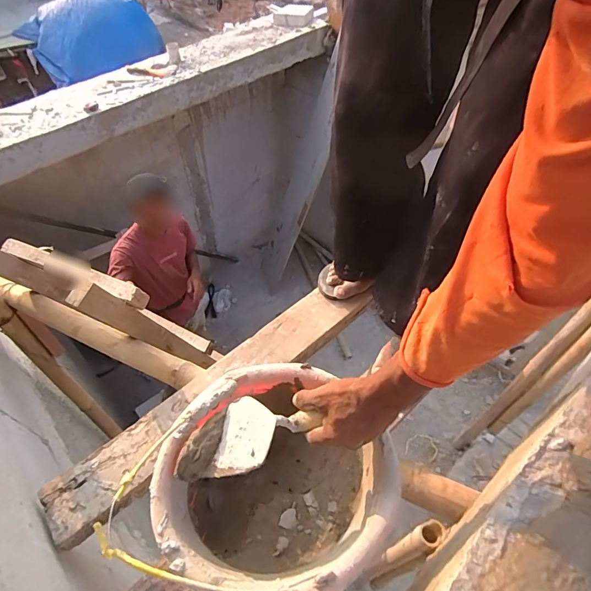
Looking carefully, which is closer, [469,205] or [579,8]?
[579,8]

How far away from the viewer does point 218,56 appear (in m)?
2.48

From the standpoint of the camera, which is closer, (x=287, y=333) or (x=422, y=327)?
(x=422, y=327)

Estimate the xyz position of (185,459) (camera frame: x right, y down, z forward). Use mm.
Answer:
(-134, 197, 470)

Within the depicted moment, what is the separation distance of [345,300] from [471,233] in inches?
21.61

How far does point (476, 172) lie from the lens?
17.77 inches

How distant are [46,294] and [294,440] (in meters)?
0.78

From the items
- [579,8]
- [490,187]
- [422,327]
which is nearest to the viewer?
[579,8]

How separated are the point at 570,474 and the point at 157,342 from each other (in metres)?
0.83

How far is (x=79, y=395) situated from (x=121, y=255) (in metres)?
0.59

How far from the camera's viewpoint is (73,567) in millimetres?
739

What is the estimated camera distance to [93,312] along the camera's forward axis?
731 millimetres

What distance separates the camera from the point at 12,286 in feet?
3.23

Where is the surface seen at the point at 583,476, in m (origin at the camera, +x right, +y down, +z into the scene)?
(0.289, 0.183, 0.431)

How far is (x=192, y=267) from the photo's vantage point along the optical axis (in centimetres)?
194.2

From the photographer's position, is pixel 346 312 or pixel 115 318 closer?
pixel 115 318

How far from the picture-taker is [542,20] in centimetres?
37.4

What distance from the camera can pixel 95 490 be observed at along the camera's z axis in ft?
2.10

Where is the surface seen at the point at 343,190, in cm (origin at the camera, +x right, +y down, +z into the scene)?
(7.5, -17.1, 64.9)

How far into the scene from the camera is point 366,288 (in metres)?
0.88

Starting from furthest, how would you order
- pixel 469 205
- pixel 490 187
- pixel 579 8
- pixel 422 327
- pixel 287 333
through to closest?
pixel 287 333, pixel 469 205, pixel 422 327, pixel 490 187, pixel 579 8

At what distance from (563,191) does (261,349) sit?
0.64 m

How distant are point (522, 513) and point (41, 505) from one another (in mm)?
699
